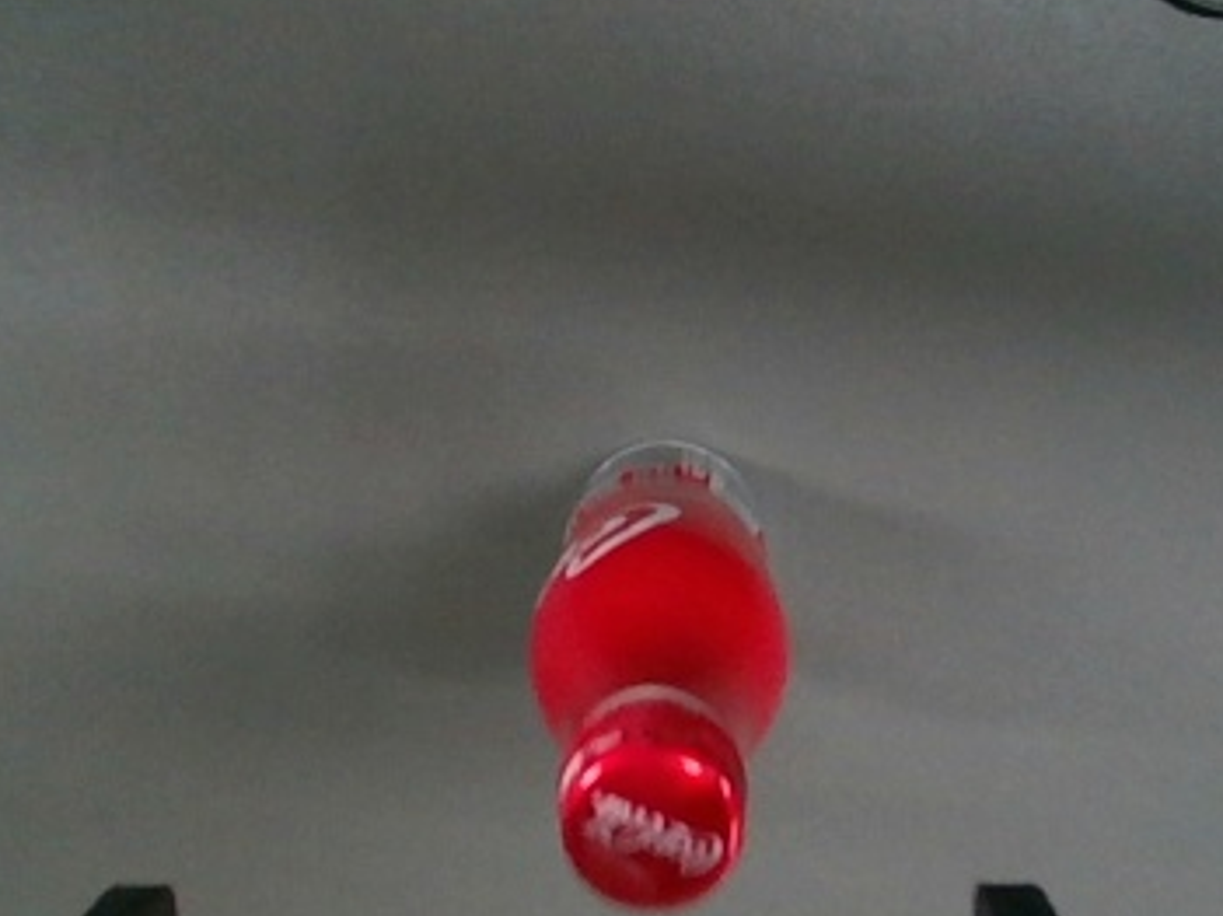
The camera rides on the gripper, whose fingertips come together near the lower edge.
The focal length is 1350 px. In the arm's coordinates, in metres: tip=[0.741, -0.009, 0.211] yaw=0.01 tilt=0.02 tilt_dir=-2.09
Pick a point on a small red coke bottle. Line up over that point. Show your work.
Small red coke bottle: at (665, 648)
Going straight down, the gripper lands at: (581, 780)
Error right in the picture ≈ 0.012 m
Error up in the picture ≈ 0.008 m
Picture right, in the arm's axes = (cos(yaw), sin(yaw)) = (cos(0.01), sin(0.01)) = (1.000, 0.010)
Picture up, in the arm's axes = (-sin(yaw), cos(yaw)) = (-0.010, 1.000)
Move = error right × picture right + error up × picture up = 0.012 × (1.000, 0.010) + 0.008 × (-0.010, 1.000) = (0.012, 0.008) m
New position = tip + move = (0.741, -0.009) + (0.012, 0.008) = (0.753, -0.001) m
Distance to move = √(0.012² + 0.008²) = 0.014 m
Lined up already (within 0.02 m)? 0.014 < 0.02, so yes
